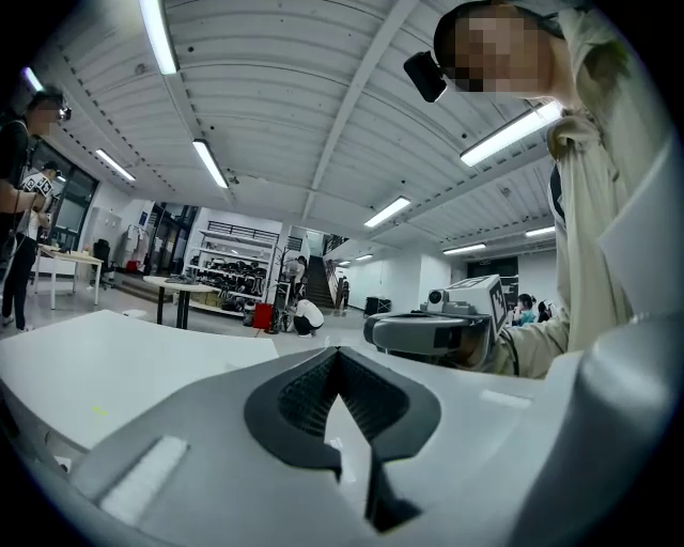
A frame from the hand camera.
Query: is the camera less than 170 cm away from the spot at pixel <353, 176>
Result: No
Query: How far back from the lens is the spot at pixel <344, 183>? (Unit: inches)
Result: Depth: 102.0 in.
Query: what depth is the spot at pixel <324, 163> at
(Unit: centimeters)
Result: 202.8 cm.
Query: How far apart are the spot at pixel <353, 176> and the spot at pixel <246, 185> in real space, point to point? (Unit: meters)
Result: The distance is about 2.217 m.
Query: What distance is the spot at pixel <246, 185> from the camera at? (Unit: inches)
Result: I'd say 111.3 in.
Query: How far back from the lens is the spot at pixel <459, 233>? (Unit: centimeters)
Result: 370.2 cm.
